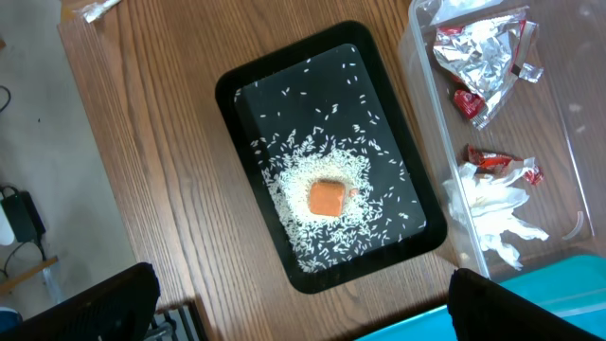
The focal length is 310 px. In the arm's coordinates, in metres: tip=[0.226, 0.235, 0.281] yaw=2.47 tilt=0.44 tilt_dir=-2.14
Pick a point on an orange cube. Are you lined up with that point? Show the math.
Orange cube: pixel (327, 193)
Going straight down, the gripper lands at: (313, 196)
Gap right in the image ≈ 0.016 m
Gap up in the image ≈ 0.004 m
Image right, in the arm's axes = (cos(yaw), sin(yaw)) = (cos(2.47), sin(2.47)) = (-0.783, 0.622)
Image up, in the arm's axes = (-sin(yaw), cos(yaw)) = (-0.622, -0.783)
Move = gap right × image right + gap up × image up = 0.016 × (-0.783, 0.622) + 0.004 × (-0.622, -0.783) = (-0.015, 0.007) m
Goal = tip + move = (0.226, 0.235) + (-0.015, 0.007) = (0.211, 0.242) m
Length of the move = √((-0.015)² + 0.007²) = 0.017 m
Lined up (within 0.02 m)? 0.017 < 0.02, so yes
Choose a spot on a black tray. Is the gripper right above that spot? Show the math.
Black tray: pixel (350, 32)
Going straight down, the gripper lands at: (313, 196)
Gap right in the image ≈ 0.042 m
Gap up in the image ≈ 0.195 m
Image right, in the arm's axes = (cos(yaw), sin(yaw)) = (cos(2.47), sin(2.47)) = (-0.783, 0.622)
Image up, in the arm's axes = (-sin(yaw), cos(yaw)) = (-0.622, -0.783)
Move = gap right × image right + gap up × image up = 0.042 × (-0.783, 0.622) + 0.195 × (-0.622, -0.783) = (-0.154, -0.127) m
Goal = tip + move = (0.226, 0.235) + (-0.154, -0.127) = (0.072, 0.108) m
Length of the move = √((-0.154)² + (-0.127)²) = 0.200 m
Lined up (within 0.02 m)? 0.200 ≥ 0.02, so no
